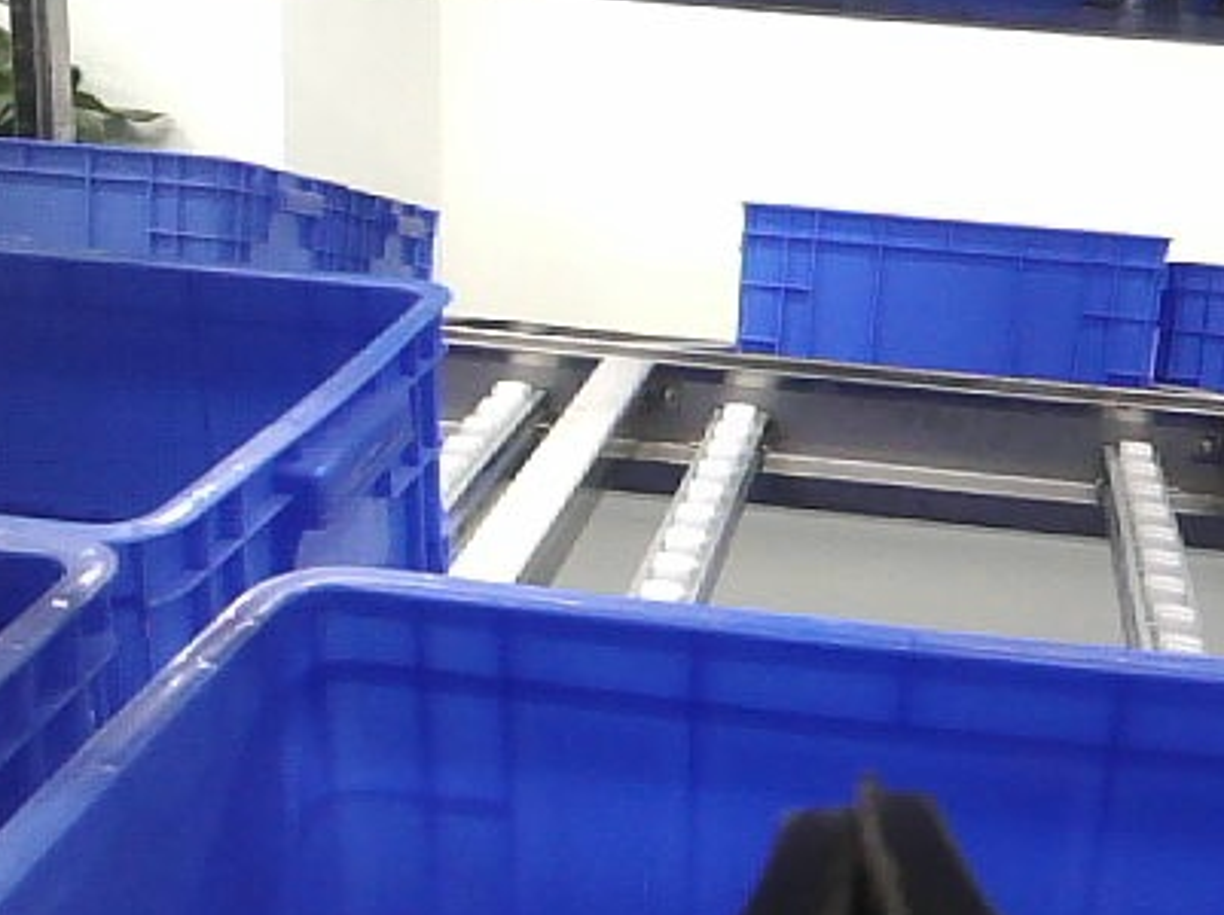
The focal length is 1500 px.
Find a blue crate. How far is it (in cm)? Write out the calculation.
Location: (850, 288)
Edges: (744, 278), (1157, 312)
Span in pixels = √((1157 - 744)² + (312 - 278)²) = 414 px
True span ≈ 42.6 cm
Distance from the camera = focal length × true span / span in pixels = 1500 × 42.6 / 414 = 154.3 cm
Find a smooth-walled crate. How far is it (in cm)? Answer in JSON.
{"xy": [361, 907], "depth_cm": 54.8}
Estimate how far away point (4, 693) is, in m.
0.438
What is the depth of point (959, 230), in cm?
153.7
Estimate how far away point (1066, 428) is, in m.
1.163
